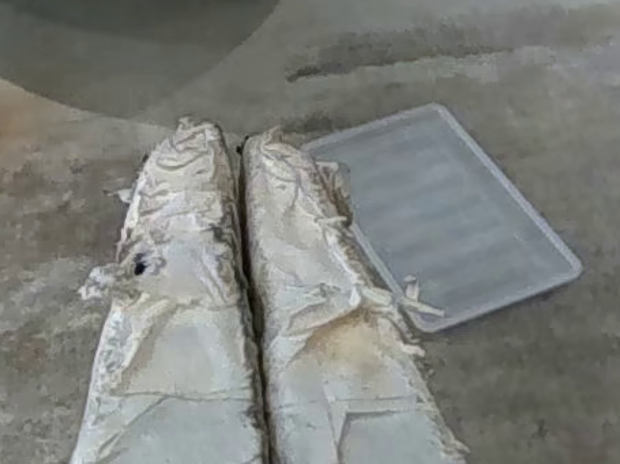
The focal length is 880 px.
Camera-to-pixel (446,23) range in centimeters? 119.6 cm
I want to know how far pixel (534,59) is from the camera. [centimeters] 115.8 cm
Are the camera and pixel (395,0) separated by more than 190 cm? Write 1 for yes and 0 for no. 0
